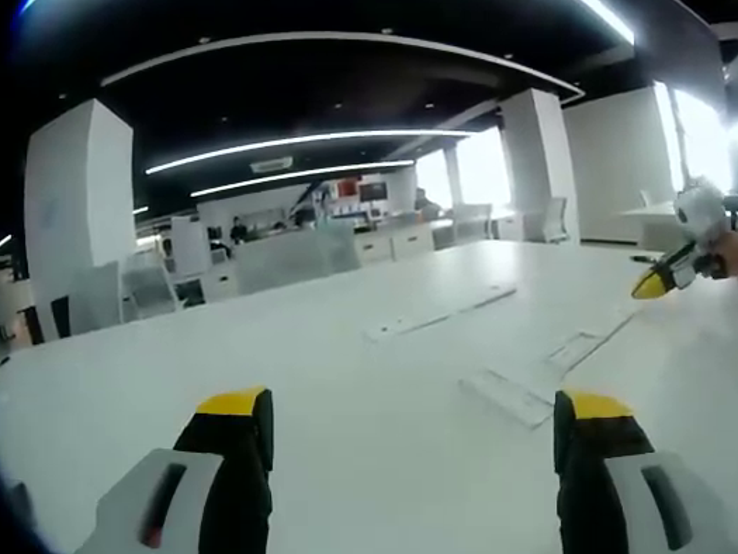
farther from camera (pixel 325,312 vs pixel 478,384) - Pixel 325,312
measured depth of the long flush strip at 440,314 - 455 mm
the white table at 370,504 observed depth - 147 mm
distant one of pixel 502,137, pixel 354,155 - Pixel 354,155
